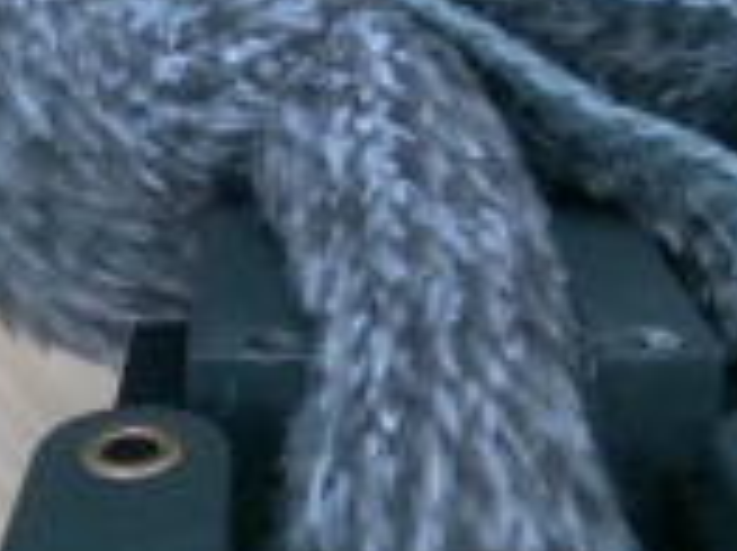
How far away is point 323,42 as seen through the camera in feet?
0.31

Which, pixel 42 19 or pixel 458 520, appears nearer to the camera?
pixel 458 520

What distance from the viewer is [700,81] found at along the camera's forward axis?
10.8cm

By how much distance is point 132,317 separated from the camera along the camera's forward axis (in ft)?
0.37

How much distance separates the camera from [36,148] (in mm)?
106

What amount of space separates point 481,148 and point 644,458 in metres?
0.02

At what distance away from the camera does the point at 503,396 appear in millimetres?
74

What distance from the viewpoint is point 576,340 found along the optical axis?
0.267ft

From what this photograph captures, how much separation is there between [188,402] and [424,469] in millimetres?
18

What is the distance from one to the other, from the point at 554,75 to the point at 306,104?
21 millimetres

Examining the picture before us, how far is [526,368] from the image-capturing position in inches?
3.01

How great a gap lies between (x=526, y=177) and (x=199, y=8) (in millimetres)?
31

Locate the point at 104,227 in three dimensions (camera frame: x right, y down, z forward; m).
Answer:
(-0.024, -0.004, 0.108)

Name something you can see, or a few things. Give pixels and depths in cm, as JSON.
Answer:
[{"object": "grey knitted scarf", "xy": [379, 244], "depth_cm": 8.1}]

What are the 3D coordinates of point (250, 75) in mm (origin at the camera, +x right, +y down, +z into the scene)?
(-10, -16, 96)

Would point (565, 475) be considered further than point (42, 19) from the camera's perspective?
No

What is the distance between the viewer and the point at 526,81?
3.82 inches

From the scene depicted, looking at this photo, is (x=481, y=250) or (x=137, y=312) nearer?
(x=481, y=250)
